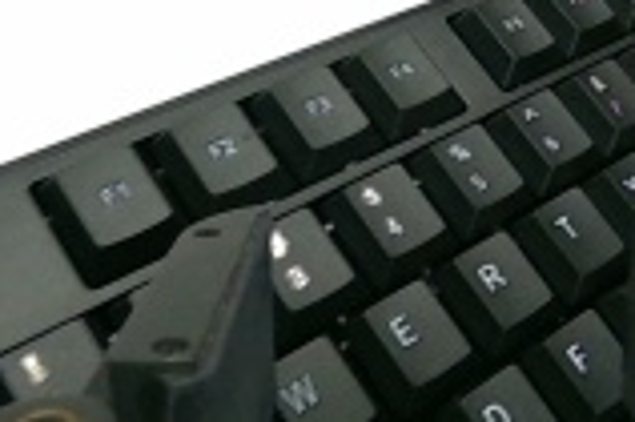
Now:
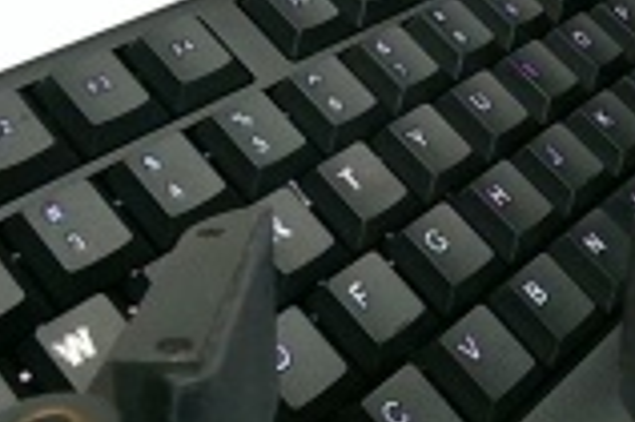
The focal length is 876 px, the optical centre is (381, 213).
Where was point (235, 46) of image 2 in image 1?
[448, 70]
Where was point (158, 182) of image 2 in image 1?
[378, 218]
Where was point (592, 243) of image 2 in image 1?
out of view
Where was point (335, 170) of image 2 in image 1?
[553, 217]
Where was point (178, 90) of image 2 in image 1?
[395, 116]
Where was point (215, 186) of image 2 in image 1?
[435, 226]
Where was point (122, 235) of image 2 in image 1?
[344, 273]
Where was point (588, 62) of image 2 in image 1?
out of view
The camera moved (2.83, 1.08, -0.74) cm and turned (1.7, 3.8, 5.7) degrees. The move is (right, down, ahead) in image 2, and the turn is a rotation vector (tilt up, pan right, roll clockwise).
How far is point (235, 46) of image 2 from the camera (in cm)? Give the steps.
In image 1: (448, 70)
Lens distortion: small
With the camera's turn undone = (448, 70) rotated by (-1.7, -3.8, -5.7) degrees = (377, 94)
Shift in x = 377 - 235 = 142 px
Pixels from centre = 377 - 381 = -4 px
Depth = (focal length · move right - pixels from centre · move ahead) / shift = (876 · 2.83 - (-4) · (-0.74)) / 142 = (2479.08 - 2.96) / 142 = 2476.12 / 142 = 17.4 cm
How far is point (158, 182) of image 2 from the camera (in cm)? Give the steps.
In image 1: (378, 218)
Lens distortion: small
With the camera's turn undone = (378, 218) rotated by (-1.7, -3.8, -5.7) degrees = (322, 247)
Shift in x = 322 - 158 = 164 px
Pixels from centre = 322 - 381 = -59 px
Depth = (focal length · move right - pixels from centre · move ahead) / shift = (876 · 2.83 - (-59) · (-0.74)) / 164 = (2479.08 - 43.66) / 164 = 2435.42 / 164 = 14.9 cm
